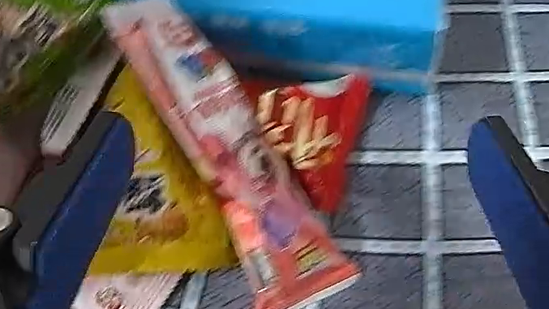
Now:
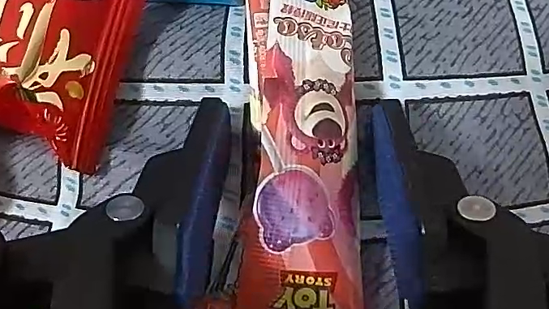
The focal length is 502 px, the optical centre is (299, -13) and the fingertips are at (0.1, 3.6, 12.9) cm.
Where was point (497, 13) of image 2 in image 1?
out of view
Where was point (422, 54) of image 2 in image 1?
[548, 129]
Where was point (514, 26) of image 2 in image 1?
out of view
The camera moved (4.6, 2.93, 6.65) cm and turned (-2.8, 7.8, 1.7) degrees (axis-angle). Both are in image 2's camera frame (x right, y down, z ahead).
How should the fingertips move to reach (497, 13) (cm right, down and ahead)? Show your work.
Match in image 1: out of view, so can't triangulate
Depth by eye ≈ 14.4 cm
Right of the camera ≈ 6.0 cm
Down from the camera ≈ 0.8 cm
From the fingertips = (right, down, depth) - fingertips = (6.0, 0.8, 14.4) - (0.1, 3.6, 12.9) = (5.9, -2.8, 1.5) cm
Between the fingers? no
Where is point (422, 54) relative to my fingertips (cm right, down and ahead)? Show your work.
Match in image 1: (548, 129)
Lens distortion: too large to triangulate
Depth by eye ≈ 13.7 cm
Right of the camera = (x - centre x) × depth / focal length = (422 - 299) × 13.7 / 502 = 3.4 cm
Down from the camera = (y - centre y) × depth / focal length = (54 - (-13)) × 13.7 / 502 = 1.8 cm
From the fingertips = (right, down, depth) - fingertips = (3.4, 1.8, 13.7) - (0.1, 3.6, 12.9) = (3.3, -1.8, 0.8) cm
Between the fingers? maybe
